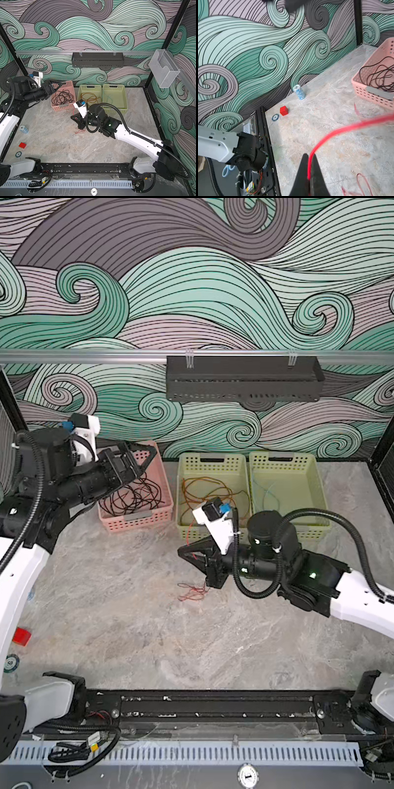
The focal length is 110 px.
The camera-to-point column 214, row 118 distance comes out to 63.4 cm.
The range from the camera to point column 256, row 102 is 67.1 cm.
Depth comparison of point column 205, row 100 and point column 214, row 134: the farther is point column 205, row 100.
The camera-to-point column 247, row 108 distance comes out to 67.2 cm.
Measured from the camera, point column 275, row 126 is 54.2 cm away.
